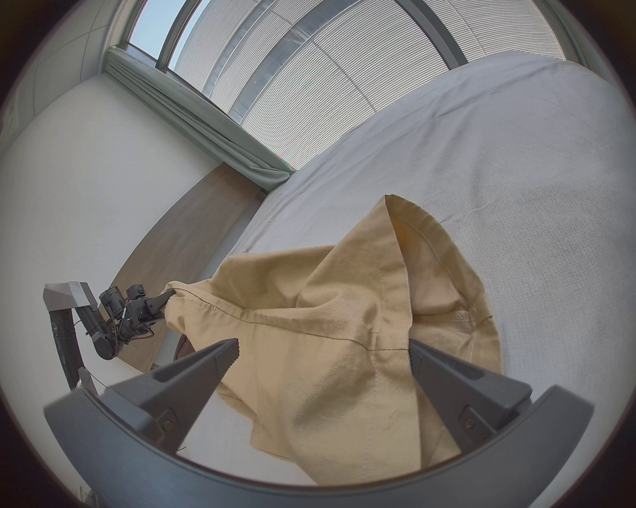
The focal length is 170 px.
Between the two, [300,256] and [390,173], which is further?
[390,173]

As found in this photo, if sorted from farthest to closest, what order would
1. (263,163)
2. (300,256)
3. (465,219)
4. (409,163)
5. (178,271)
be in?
1. (263,163)
2. (178,271)
3. (409,163)
4. (300,256)
5. (465,219)

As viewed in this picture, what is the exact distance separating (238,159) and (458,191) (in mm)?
1365

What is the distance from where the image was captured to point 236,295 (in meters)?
0.22

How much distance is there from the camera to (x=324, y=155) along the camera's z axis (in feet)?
2.71

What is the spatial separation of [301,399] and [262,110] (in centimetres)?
142.5

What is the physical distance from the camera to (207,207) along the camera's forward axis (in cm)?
101.7

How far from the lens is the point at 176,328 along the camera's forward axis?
22.3cm

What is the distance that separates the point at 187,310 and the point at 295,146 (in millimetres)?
1246

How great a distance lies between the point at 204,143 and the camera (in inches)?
39.59

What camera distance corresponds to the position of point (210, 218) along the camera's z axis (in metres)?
1.02

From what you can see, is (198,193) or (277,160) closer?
(198,193)

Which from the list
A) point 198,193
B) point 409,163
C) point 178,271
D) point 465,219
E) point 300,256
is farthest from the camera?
point 198,193

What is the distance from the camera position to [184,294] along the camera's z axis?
0.786 ft

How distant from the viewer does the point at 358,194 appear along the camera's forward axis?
0.28m

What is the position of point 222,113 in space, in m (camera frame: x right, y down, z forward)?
(-0.656, -0.965, 0.881)

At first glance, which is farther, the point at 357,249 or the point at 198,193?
the point at 198,193

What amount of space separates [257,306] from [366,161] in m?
0.37

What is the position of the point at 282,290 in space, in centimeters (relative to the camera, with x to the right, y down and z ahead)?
(-3.8, 3.9, 18.0)

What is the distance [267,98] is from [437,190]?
128.9 centimetres

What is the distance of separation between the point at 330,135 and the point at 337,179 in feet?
2.80

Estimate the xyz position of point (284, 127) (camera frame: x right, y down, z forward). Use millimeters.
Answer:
(-235, -879, 1015)

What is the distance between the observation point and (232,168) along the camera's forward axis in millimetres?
1229
